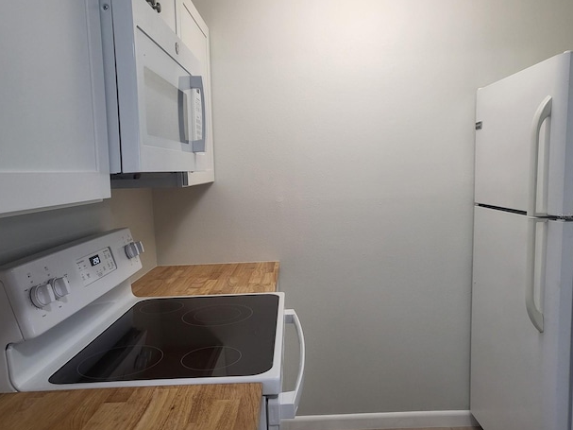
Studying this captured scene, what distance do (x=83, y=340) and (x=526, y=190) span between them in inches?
65.1

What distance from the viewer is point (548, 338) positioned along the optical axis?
164 cm

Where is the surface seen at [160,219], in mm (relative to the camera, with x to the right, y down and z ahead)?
(-656, 24, 2329)

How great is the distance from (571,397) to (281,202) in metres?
1.47

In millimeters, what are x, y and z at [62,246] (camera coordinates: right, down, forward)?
(-619, 86, 1236)

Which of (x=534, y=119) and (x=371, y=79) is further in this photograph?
(x=371, y=79)

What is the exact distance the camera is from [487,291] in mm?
2119

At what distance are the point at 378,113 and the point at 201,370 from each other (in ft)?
5.28

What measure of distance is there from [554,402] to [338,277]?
3.52 feet

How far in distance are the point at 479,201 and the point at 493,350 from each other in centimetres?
71

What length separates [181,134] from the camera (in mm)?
1439

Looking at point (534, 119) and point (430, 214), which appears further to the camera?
point (430, 214)

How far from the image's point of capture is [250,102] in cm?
226

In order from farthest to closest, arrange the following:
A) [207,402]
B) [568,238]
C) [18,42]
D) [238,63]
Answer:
[238,63], [568,238], [207,402], [18,42]

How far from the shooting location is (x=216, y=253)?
2.34 meters

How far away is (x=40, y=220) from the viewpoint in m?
1.25

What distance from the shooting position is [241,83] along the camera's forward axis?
225 centimetres

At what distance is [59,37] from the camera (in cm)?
85

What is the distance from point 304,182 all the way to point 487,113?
93 cm

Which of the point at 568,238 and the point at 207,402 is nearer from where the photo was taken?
the point at 207,402

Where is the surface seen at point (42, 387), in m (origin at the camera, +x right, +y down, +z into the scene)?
(-0.57, 0.40, 1.04)

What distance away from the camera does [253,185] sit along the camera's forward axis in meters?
2.30

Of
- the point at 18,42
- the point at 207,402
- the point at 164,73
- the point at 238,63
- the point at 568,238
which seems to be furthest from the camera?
the point at 238,63
